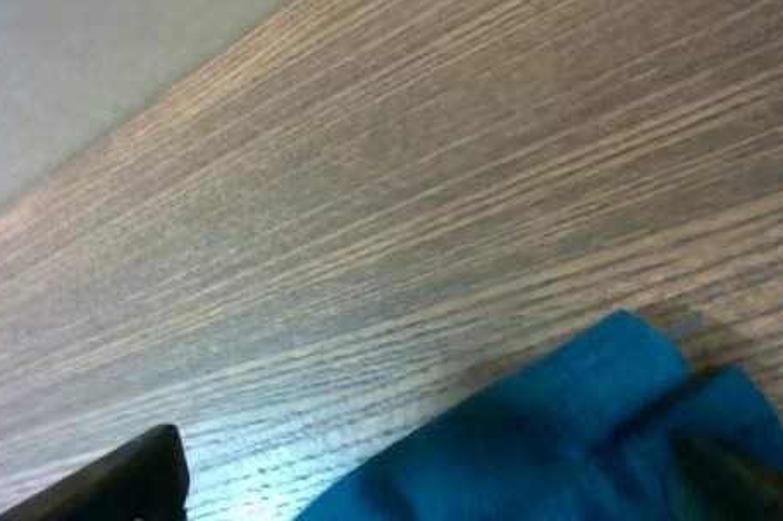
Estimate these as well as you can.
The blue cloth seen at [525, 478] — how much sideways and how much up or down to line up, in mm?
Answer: right by 16, down by 14
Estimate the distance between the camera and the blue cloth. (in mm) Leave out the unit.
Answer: 108
